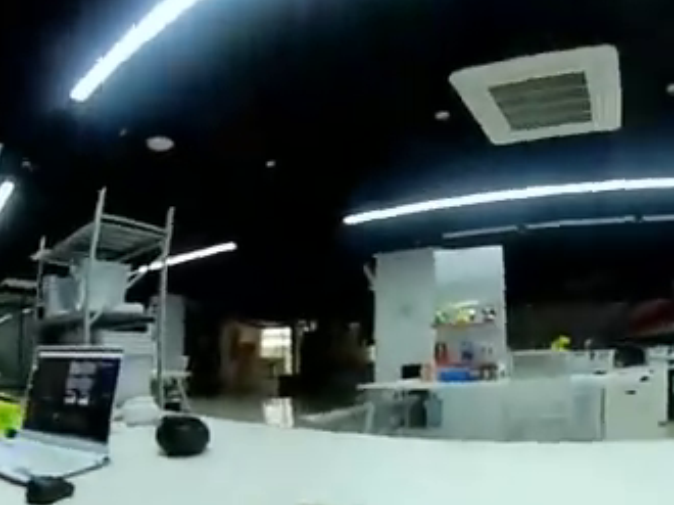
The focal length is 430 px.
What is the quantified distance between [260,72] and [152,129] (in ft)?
3.681

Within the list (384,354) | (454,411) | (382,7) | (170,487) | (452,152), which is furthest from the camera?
(384,354)

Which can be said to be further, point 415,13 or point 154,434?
point 415,13

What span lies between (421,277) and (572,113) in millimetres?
3602

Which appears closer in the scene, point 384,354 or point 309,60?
point 309,60

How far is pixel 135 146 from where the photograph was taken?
128.63 inches

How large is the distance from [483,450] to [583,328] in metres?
4.462

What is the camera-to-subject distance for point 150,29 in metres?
1.926

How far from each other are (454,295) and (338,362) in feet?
6.483

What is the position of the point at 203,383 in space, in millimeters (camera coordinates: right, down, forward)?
(-1863, 1656, 5447)

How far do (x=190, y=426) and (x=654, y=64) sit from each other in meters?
2.772

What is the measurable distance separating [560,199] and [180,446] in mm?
4311

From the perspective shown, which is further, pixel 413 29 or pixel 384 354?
pixel 384 354

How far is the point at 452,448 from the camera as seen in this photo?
91.6 centimetres

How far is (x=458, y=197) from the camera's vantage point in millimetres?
4097

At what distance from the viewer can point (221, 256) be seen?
19.740 ft

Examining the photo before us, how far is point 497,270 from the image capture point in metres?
4.073

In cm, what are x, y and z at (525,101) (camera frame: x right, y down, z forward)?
(107.0, -95.3, 231.5)

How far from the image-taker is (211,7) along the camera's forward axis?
1954 mm

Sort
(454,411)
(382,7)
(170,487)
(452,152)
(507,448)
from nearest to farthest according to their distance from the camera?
(170,487) < (507,448) < (454,411) < (382,7) < (452,152)

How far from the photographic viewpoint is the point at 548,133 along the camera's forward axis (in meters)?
2.623

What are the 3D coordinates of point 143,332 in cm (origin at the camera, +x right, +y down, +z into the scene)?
(-135.3, 48.0, 273.7)

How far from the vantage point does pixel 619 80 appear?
1912 mm
